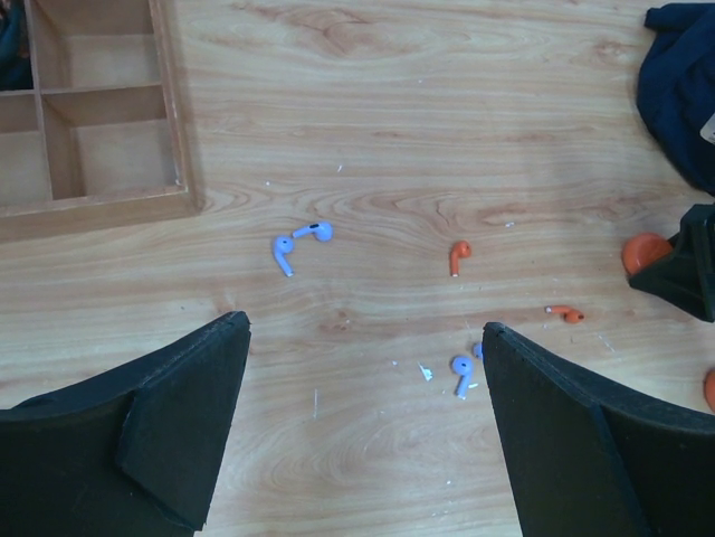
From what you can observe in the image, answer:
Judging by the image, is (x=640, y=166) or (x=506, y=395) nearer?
(x=506, y=395)

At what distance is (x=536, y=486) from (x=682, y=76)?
501 millimetres

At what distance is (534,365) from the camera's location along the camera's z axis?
10.1cm

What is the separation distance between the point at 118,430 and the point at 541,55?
1.703ft

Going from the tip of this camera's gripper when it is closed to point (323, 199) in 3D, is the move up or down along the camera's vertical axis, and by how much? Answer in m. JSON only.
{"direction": "up", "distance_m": 0.081}

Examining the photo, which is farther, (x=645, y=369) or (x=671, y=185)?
(x=671, y=185)

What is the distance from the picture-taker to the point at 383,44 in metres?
0.425

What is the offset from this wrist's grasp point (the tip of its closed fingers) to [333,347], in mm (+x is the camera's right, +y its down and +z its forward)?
(-24, 42, 202)

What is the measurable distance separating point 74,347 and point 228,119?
21.9cm

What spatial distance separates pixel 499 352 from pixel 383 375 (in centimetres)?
23.7

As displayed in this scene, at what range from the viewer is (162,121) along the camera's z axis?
1.187 feet

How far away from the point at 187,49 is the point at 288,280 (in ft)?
0.744

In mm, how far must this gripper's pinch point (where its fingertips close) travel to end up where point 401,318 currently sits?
222

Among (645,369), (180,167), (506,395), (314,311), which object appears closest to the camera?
(506,395)

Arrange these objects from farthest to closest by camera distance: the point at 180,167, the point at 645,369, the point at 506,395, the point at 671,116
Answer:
1. the point at 671,116
2. the point at 645,369
3. the point at 180,167
4. the point at 506,395

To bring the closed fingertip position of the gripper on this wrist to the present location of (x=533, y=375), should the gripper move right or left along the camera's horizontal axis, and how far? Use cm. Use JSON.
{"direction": "right", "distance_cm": 4.0}

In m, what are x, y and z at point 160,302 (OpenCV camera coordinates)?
(-0.157, 0.023, 0.334)

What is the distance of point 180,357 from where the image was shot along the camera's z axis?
0.101 metres

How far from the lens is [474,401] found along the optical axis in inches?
14.33

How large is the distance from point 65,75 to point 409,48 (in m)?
0.305

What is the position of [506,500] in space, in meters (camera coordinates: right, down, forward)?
(0.115, 0.185, 0.351)

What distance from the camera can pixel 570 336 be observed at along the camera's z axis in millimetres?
394

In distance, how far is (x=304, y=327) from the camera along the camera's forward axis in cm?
35.1

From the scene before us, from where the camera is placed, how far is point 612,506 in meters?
0.069

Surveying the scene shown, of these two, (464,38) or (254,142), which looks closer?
(254,142)

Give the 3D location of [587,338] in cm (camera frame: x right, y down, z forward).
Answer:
(20.4, 6.0, 39.7)

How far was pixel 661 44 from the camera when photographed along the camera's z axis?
477 mm
